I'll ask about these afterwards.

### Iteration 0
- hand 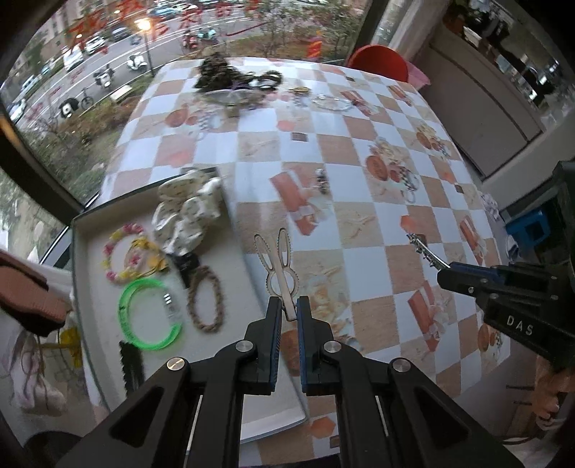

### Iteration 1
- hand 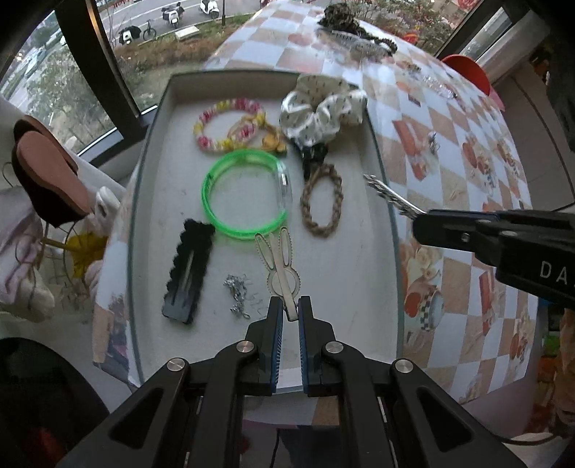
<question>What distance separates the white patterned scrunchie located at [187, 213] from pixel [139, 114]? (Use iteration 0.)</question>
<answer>284 mm</answer>
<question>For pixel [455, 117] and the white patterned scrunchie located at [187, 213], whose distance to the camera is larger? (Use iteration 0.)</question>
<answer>pixel [455, 117]</answer>
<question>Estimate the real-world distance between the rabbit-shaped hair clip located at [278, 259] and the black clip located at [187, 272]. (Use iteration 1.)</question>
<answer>81 mm</answer>
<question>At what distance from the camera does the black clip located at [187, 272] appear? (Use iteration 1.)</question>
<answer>163 mm</answer>
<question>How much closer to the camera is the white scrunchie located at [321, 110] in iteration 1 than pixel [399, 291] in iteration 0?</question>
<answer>72 mm</answer>
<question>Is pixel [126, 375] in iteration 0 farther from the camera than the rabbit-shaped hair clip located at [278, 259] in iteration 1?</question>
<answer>yes</answer>
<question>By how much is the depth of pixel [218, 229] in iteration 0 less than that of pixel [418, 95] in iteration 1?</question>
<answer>42 mm</answer>
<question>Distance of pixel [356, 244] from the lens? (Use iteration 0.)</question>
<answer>277 mm</answer>
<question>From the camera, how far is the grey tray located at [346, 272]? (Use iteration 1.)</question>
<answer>190 mm</answer>
